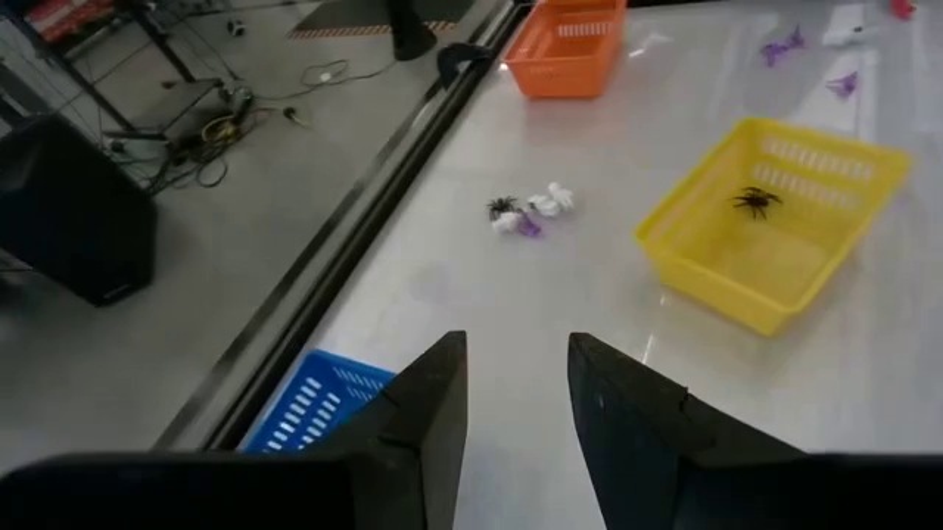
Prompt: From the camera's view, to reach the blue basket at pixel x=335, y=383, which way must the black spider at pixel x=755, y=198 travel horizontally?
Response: left

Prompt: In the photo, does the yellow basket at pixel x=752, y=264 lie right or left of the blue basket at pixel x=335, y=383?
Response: right

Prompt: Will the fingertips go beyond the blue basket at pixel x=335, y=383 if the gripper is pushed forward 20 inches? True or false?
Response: true

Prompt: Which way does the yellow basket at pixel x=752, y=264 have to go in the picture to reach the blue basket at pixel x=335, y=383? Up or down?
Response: down

